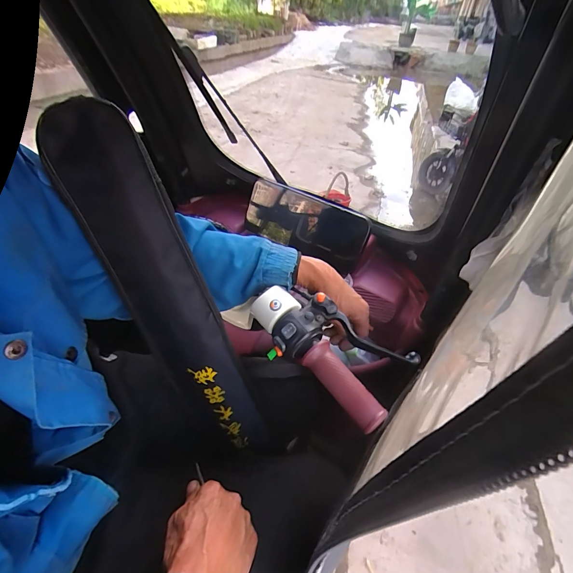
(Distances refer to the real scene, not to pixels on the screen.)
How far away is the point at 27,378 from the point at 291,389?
407 mm

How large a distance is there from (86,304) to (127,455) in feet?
0.736

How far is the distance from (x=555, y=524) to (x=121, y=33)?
1.788m

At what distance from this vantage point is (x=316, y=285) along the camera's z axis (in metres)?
0.504

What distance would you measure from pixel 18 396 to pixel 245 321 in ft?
1.104

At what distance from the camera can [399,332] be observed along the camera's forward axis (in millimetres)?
662

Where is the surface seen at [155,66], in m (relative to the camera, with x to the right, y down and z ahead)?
(-0.245, -0.409, 0.626)

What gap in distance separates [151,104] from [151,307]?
498 mm

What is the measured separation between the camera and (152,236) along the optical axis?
359 mm

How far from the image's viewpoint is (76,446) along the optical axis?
1.265ft

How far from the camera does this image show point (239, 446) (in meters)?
0.535

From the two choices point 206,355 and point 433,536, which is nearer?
point 206,355

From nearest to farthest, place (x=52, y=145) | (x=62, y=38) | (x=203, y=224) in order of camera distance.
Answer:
(x=52, y=145) < (x=203, y=224) < (x=62, y=38)

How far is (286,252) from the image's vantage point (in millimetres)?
486

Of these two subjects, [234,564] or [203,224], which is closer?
[234,564]

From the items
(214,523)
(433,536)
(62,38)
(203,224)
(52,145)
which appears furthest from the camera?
(433,536)

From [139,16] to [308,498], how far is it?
30.95 inches

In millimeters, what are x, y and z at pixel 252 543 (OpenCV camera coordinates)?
(-37, 278, 363)

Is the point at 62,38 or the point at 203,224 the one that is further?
the point at 62,38

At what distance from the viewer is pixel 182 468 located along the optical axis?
0.473 m

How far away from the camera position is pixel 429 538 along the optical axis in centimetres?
107.4

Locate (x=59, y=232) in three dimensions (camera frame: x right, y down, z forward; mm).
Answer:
(-227, -54, 335)

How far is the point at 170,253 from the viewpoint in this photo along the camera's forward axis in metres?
0.369
